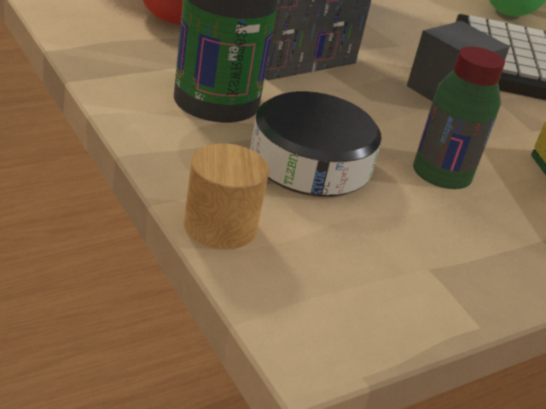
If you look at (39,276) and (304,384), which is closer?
(304,384)

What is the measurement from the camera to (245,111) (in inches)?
22.99

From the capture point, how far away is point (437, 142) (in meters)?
0.545

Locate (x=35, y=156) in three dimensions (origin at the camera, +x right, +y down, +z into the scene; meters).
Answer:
(-0.489, -0.099, 1.668)

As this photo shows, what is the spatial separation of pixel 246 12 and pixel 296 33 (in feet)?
0.349

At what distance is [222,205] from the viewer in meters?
0.448

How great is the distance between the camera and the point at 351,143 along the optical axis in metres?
0.518

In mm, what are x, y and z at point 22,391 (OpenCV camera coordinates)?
(-368, 275, 1189)

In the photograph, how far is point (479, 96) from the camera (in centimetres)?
52.1

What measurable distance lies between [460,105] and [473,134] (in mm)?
23

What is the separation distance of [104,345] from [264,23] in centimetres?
85.7

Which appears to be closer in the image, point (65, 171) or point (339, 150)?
point (339, 150)

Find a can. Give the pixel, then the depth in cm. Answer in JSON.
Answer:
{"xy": [316, 143], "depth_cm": 51.1}

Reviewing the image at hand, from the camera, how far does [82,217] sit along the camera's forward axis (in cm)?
153.3

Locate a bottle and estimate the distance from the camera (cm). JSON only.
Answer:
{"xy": [461, 120], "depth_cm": 52.8}

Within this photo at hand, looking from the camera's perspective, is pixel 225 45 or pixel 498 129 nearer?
pixel 225 45

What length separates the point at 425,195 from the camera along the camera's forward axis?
54.8cm

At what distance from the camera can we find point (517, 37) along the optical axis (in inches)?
29.92

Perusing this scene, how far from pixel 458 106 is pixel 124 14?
32.1 cm
